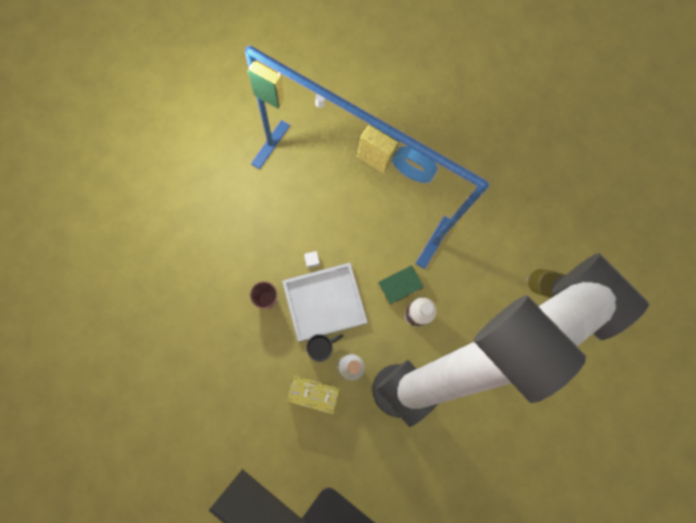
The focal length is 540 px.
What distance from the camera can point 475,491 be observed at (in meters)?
1.38

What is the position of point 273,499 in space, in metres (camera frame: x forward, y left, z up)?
(1.220, 0.168, -0.534)

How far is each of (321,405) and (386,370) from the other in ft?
0.62

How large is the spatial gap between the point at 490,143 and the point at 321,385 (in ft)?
2.75

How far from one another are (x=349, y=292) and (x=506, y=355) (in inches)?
29.90

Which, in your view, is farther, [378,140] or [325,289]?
[325,289]

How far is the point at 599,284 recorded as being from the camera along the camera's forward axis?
0.90 meters

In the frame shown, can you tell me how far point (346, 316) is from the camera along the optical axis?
145.2 centimetres

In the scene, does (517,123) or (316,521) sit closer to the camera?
(316,521)

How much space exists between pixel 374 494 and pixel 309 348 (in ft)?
1.30

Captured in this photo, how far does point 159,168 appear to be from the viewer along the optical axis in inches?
59.53

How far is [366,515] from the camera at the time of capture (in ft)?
4.44

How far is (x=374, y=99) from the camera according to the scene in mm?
1586

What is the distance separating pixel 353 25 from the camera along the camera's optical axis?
5.353ft

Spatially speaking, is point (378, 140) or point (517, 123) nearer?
point (378, 140)

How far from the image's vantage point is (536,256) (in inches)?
59.61

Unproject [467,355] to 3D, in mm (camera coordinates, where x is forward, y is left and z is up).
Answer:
(869, -189, -149)

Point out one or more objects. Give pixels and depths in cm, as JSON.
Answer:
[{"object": "sponge", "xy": [266, 84], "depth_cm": 111.5}]
